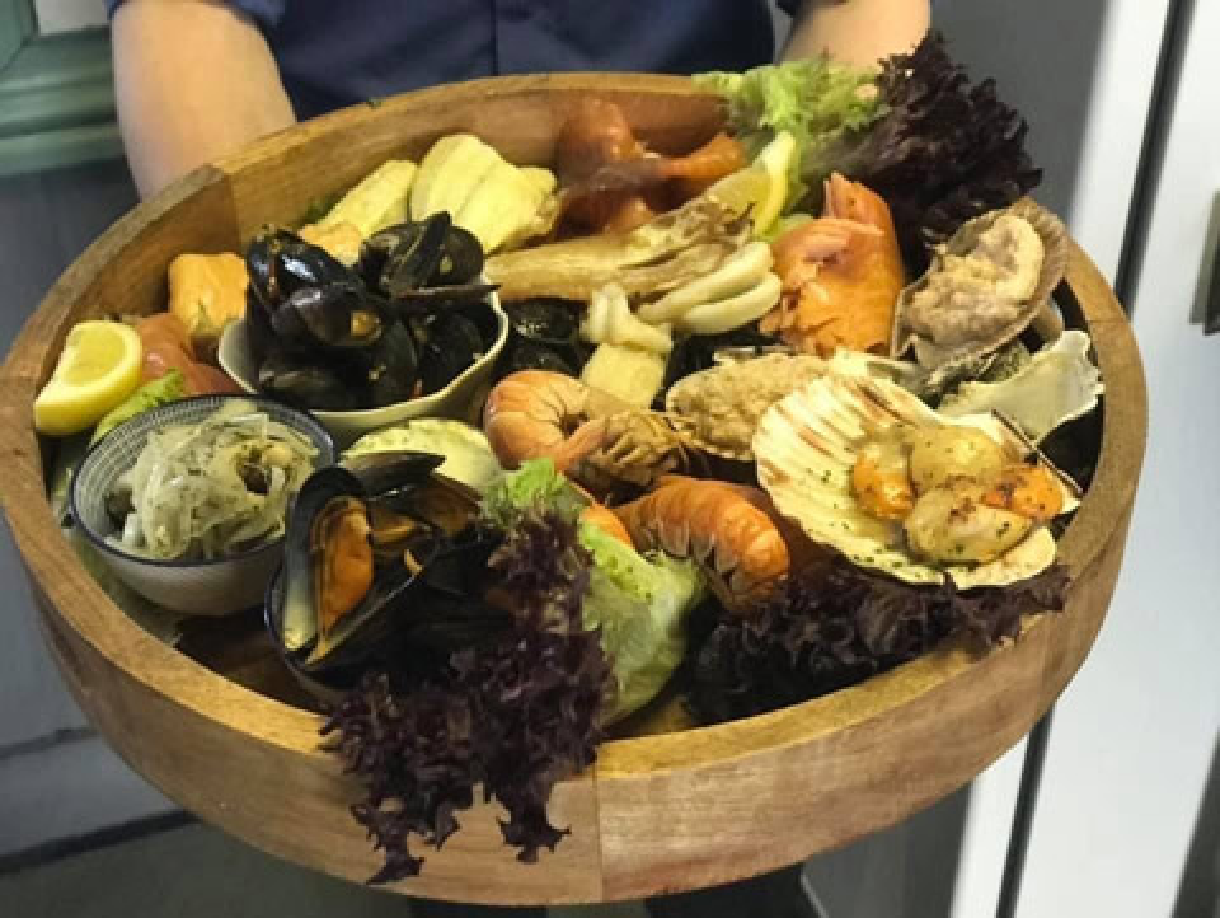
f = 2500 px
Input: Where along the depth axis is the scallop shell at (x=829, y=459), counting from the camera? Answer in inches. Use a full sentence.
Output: In this image, the depth of the scallop shell at (x=829, y=459) is roughly 36.1 inches.
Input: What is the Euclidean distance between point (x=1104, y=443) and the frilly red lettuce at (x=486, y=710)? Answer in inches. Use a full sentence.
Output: Point (x=1104, y=443) and the frilly red lettuce at (x=486, y=710) are 10.5 inches apart.
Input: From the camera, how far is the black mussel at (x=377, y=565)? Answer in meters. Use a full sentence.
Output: Looking through the camera, the black mussel at (x=377, y=565) is about 0.876 meters away.
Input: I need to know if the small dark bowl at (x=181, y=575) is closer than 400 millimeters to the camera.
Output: no
